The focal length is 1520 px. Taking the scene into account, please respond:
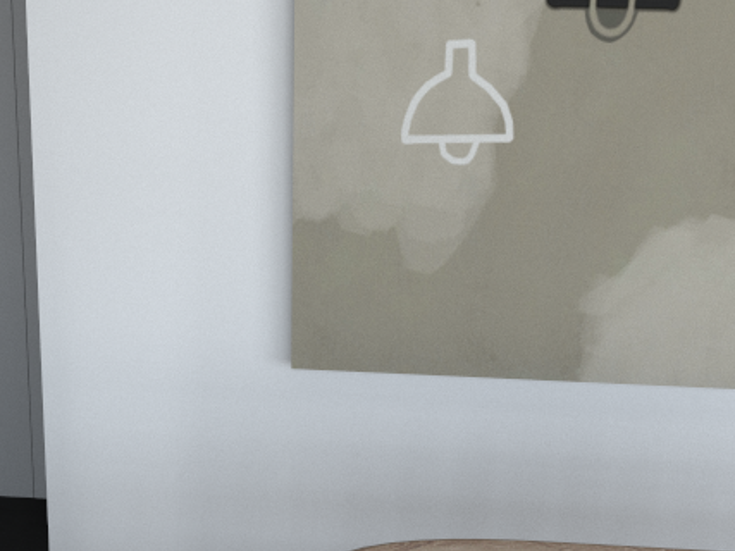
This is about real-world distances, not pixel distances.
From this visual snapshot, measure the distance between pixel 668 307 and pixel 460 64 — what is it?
54cm

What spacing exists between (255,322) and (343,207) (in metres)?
0.28

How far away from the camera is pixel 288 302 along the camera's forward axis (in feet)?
8.80

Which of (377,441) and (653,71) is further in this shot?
(377,441)

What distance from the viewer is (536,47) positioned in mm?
2479

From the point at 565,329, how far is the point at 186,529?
801 millimetres

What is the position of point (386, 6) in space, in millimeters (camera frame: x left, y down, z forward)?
(-28, -434, 2480)

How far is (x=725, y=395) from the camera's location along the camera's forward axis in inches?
105

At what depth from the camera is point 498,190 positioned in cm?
254

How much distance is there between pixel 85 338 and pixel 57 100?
0.43 metres

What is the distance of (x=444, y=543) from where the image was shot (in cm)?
194

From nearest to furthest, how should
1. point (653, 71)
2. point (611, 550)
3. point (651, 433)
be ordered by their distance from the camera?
point (611, 550), point (653, 71), point (651, 433)

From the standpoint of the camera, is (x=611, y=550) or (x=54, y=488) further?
(x=54, y=488)

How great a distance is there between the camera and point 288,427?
8.99 ft

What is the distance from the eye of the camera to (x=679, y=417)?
2.68m

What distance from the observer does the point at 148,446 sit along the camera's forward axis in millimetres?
2771

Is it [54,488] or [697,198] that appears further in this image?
[54,488]

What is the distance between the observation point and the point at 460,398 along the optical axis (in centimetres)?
270

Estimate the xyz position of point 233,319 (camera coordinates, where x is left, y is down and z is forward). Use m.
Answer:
(0.24, 0.08, 2.70)

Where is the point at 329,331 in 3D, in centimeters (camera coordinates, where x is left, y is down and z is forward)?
(7, 10, 263)

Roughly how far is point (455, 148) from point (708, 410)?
0.65m

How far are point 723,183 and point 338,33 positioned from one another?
26.6 inches

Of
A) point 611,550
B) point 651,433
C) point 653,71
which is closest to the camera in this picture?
point 611,550
